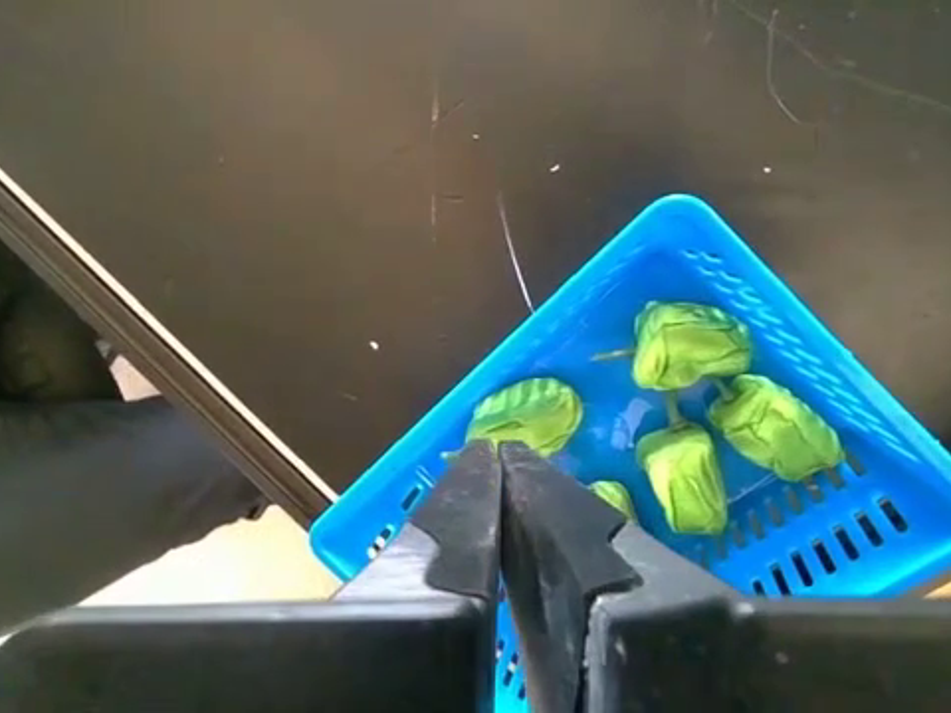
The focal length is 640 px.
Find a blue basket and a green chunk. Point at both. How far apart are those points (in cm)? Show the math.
Blue basket: at (839, 535), depth ≈ 18.6 cm
Green chunk: at (777, 432), depth ≈ 19.2 cm
Difference across the image ≈ 3.3 cm
Depth difference = 19.2 - 18.6 = 0.6 cm
Straight-line distance = sqrt(difference across the image^2 + depth difference^2) = sqrt(3.3^2 + 0.6^2) = 3.4 cm
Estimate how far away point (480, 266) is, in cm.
22.5
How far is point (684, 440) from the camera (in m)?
0.206
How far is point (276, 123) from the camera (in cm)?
22.7
